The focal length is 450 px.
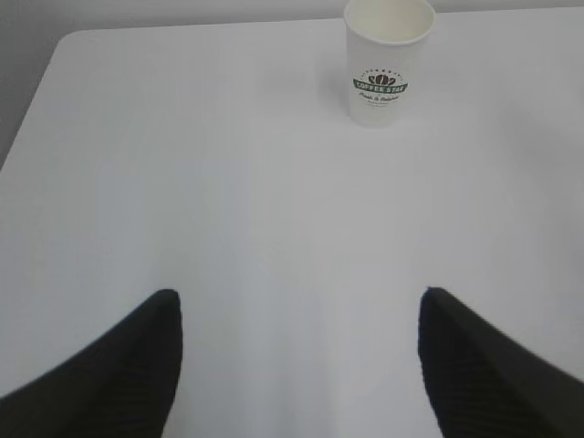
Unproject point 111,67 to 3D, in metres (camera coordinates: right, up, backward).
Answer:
(-0.230, 0.175, -0.576)

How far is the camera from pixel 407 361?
1.133 feet

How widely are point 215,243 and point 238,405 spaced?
0.143 m

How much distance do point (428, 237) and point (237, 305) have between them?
0.598 feet

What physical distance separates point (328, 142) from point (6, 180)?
336 mm

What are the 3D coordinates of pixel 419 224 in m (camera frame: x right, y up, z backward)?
(0.119, -0.019, -0.420)

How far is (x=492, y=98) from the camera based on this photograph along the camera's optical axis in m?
0.525

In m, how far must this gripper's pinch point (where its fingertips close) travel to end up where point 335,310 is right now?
0.259

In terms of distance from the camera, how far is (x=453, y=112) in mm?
512

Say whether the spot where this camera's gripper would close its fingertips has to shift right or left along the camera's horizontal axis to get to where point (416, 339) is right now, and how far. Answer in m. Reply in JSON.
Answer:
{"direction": "right", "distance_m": 0.096}

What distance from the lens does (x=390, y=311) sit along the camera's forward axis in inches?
14.57

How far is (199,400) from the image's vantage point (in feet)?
1.091

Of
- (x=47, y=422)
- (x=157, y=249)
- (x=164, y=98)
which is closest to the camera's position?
(x=47, y=422)

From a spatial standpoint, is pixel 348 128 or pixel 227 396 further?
pixel 348 128

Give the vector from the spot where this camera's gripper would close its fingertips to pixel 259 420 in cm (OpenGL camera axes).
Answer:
(-2.5, -12.3, -20.3)

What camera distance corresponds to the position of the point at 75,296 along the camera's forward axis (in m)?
0.386

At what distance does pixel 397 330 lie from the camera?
0.360m

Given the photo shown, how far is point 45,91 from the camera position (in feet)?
1.806

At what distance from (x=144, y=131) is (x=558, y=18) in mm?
567

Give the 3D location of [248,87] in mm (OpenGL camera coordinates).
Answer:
(-53, 143, -547)

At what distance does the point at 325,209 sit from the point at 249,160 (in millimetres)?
102

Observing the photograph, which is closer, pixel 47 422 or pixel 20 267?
pixel 47 422

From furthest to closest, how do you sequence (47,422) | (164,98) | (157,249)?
(164,98) → (157,249) → (47,422)

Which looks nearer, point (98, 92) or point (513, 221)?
point (513, 221)

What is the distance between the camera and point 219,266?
39.9 cm

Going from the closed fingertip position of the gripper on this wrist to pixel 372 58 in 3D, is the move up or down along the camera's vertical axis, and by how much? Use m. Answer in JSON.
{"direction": "up", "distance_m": 0.166}

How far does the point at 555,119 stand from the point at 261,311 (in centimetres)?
38.6
